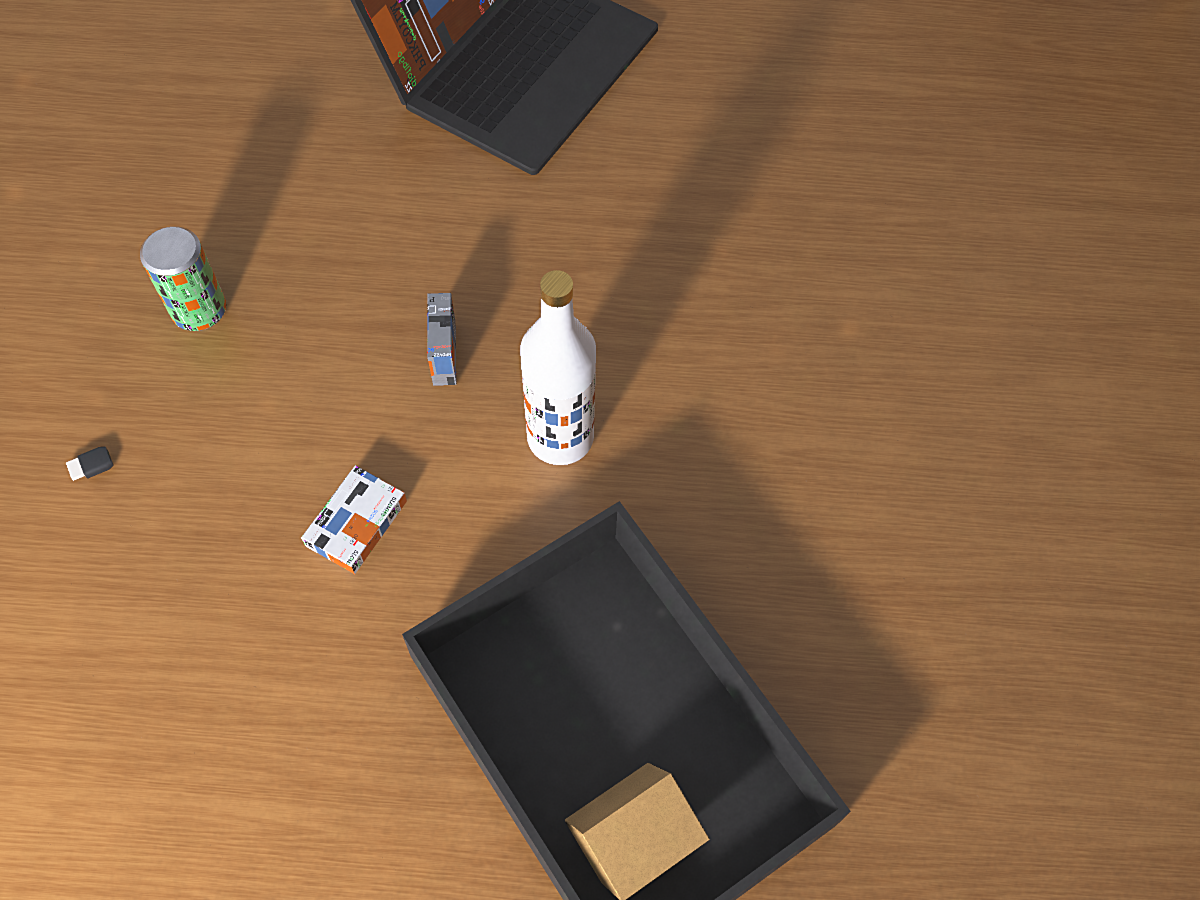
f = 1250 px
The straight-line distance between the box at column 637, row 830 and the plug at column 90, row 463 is 72 centimeters.
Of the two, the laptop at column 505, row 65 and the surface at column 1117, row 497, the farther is the laptop at column 505, row 65.
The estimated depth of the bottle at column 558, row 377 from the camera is 123 centimeters.
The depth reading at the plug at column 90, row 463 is 138 centimeters.
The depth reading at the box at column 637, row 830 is 113 centimeters.
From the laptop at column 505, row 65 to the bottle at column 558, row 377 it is 61 centimeters.
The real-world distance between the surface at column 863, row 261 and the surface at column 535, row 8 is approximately 58 centimeters.
